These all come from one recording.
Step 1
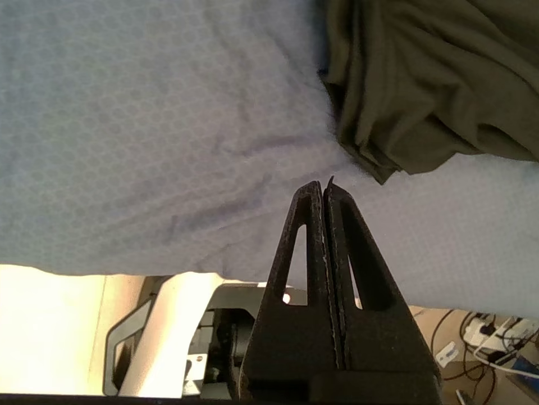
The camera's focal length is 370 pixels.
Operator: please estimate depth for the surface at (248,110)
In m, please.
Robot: 0.228 meters
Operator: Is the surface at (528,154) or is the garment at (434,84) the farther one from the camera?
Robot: The surface at (528,154)
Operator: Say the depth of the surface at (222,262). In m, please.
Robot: 0.287 meters
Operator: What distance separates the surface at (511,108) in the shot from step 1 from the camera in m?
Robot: 0.253 meters
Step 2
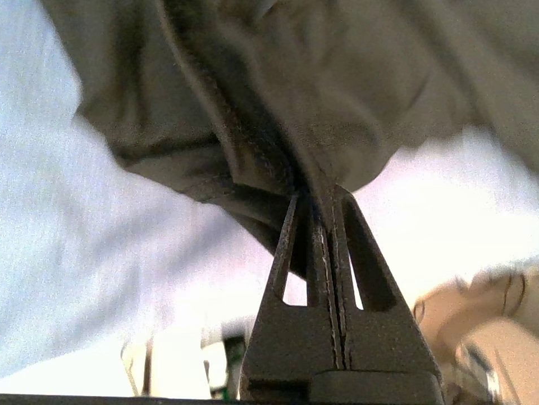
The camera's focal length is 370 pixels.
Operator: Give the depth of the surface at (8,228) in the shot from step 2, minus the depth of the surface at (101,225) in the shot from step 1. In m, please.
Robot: -0.053 meters
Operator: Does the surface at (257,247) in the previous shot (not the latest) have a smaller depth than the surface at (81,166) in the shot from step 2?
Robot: Nope
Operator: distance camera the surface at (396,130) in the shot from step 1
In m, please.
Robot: 0.229 meters
